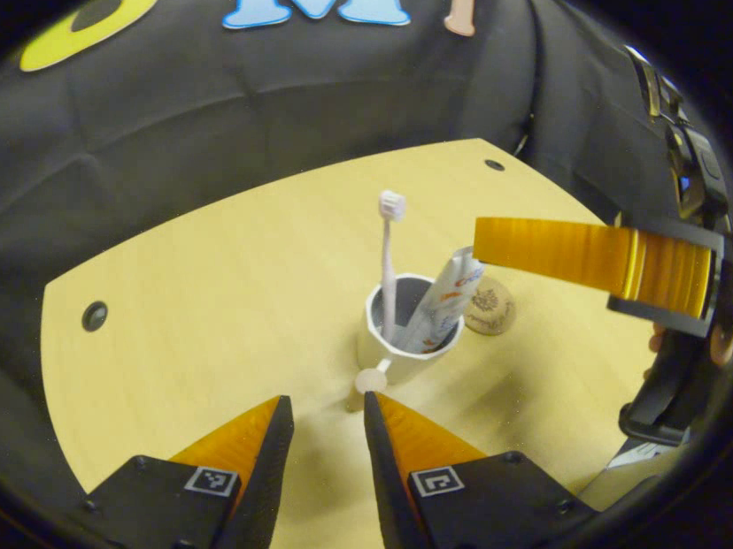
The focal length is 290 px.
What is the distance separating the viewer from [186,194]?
46.2 cm

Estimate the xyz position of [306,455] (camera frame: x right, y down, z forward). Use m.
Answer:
(-0.051, 0.204, 0.222)

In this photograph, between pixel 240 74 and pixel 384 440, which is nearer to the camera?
pixel 384 440

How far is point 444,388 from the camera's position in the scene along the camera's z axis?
0.282 metres

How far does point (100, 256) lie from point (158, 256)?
152 millimetres

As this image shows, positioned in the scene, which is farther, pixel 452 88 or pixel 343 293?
pixel 452 88

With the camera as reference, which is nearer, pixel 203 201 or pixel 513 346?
pixel 513 346

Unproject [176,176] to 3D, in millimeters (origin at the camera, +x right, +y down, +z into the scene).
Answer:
(-356, -221, 425)

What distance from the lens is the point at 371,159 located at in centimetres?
56.6

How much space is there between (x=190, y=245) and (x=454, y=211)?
1.467 feet

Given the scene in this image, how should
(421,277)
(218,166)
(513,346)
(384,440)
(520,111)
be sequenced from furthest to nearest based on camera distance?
(520,111) → (218,166) → (513,346) → (421,277) → (384,440)

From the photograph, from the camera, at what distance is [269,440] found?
0.091 meters

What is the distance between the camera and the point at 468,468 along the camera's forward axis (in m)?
0.067

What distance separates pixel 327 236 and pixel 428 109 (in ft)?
1.885

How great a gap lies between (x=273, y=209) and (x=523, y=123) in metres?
1.184

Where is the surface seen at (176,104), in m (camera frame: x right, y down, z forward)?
(-0.319, -0.353, 0.331)

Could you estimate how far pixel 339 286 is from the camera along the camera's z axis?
1.169 feet

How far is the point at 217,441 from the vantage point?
0.274 ft

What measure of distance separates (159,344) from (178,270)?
0.430 feet

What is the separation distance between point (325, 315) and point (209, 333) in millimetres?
144

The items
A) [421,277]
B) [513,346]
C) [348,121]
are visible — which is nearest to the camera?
[421,277]

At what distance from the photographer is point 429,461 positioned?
79mm

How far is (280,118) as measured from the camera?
47.5 centimetres
